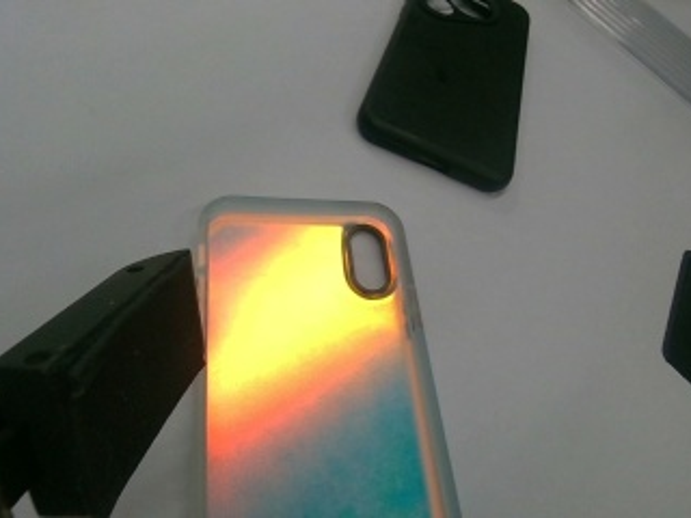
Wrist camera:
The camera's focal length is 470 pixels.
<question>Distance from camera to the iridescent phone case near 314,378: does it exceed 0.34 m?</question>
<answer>No.</answer>
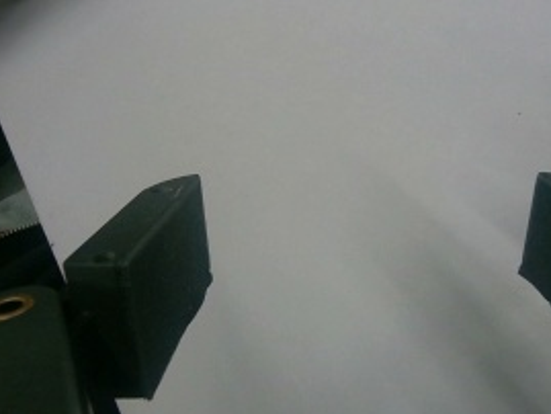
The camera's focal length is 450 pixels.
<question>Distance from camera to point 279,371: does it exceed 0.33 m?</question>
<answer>No.</answer>
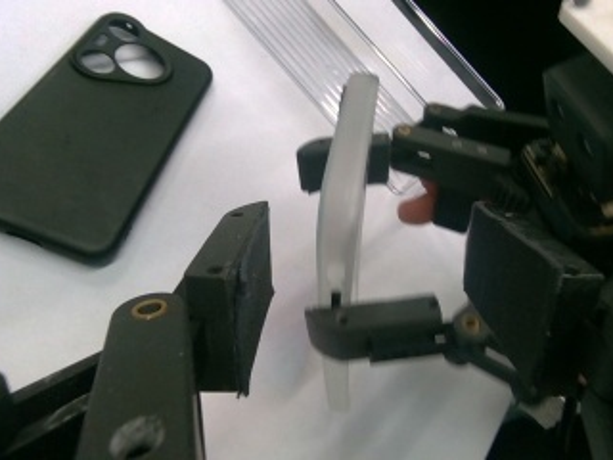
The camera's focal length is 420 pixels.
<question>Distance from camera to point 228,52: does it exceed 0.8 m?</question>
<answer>No.</answer>
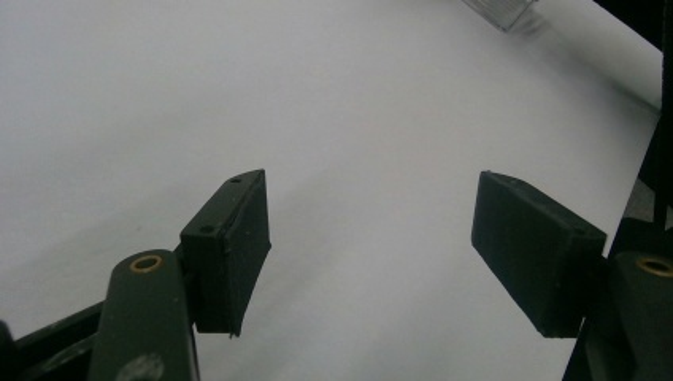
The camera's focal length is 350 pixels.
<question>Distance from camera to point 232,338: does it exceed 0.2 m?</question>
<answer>No.</answer>
